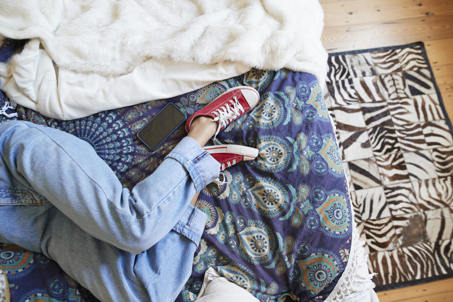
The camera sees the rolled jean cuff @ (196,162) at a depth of 39.8 in.
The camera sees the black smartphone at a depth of 44.3 in.
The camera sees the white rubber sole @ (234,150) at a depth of 43.0 in.
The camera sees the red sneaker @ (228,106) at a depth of 44.3 in.
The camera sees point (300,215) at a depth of 41.6 in.
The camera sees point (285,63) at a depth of 44.2 in.
